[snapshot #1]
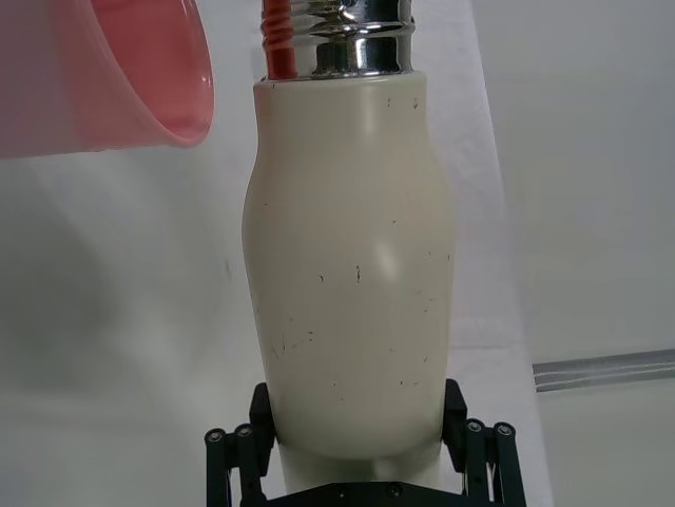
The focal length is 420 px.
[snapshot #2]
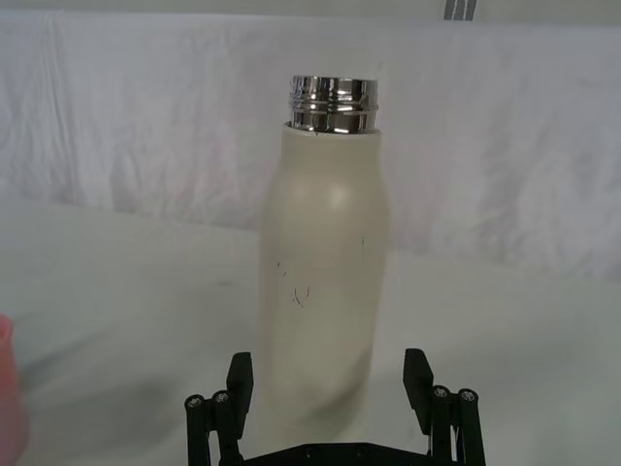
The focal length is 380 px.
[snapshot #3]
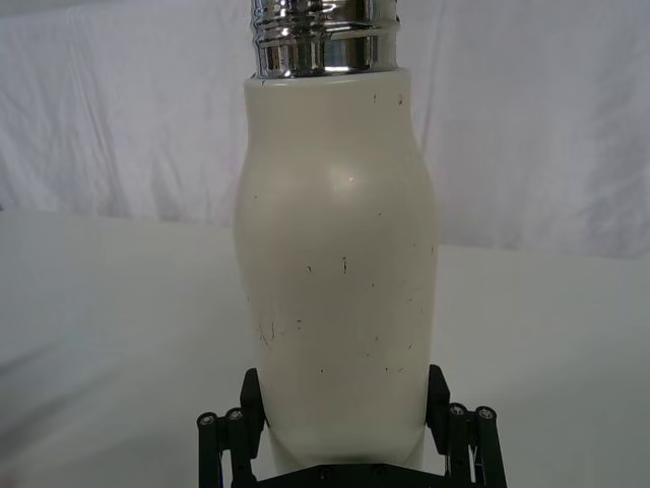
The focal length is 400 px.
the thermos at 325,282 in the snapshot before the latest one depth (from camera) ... 6.4 inches
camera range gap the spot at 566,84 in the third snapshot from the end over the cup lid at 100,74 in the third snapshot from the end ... 22.9 inches
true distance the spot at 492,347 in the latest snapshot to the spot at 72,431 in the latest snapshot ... 12.0 inches
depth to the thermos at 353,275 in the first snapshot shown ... 4.6 inches
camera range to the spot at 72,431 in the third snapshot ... 10.3 inches
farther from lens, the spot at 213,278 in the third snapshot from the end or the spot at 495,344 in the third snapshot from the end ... The spot at 495,344 in the third snapshot from the end
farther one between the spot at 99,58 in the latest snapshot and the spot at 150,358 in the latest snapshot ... The spot at 99,58 in the latest snapshot
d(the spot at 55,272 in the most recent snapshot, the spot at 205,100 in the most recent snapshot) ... 11.6 inches
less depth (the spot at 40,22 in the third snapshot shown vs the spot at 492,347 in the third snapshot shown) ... The spot at 492,347 in the third snapshot shown
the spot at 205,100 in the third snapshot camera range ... 21.7 inches
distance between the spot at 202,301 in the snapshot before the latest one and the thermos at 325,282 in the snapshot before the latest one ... 11.1 inches
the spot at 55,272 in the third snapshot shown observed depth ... 19.1 inches
